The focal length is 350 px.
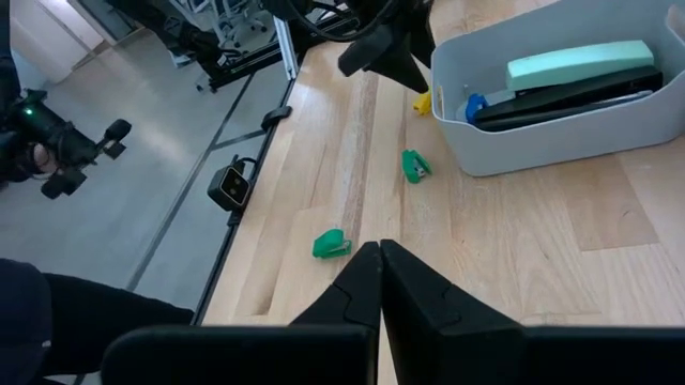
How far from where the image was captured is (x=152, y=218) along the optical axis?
7.809 feet

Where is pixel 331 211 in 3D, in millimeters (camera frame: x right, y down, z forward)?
(-15, 21, 403)

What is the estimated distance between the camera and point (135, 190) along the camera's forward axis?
9.214ft

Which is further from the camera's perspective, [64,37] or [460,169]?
[64,37]

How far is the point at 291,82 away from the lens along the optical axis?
68.2cm

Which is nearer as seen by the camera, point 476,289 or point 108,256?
point 476,289

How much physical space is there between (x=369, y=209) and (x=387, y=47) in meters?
0.165

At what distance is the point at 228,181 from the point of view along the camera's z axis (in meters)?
0.467

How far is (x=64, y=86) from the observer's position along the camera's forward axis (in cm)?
486.0

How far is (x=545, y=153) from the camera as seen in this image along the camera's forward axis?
29.8 centimetres

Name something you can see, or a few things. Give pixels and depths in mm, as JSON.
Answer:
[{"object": "black stapler", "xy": [562, 102], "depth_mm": 310}, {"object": "mint stapler", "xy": [579, 64], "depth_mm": 306}]

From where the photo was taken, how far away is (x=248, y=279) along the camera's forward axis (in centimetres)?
39.3

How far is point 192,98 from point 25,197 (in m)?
2.383

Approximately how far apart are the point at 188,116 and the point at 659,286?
365.1 centimetres

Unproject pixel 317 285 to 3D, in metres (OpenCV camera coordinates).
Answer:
(-0.026, 0.092, 0.345)

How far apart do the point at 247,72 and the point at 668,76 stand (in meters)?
0.769

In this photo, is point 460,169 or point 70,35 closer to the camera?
point 460,169

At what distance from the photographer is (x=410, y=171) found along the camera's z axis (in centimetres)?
36.6
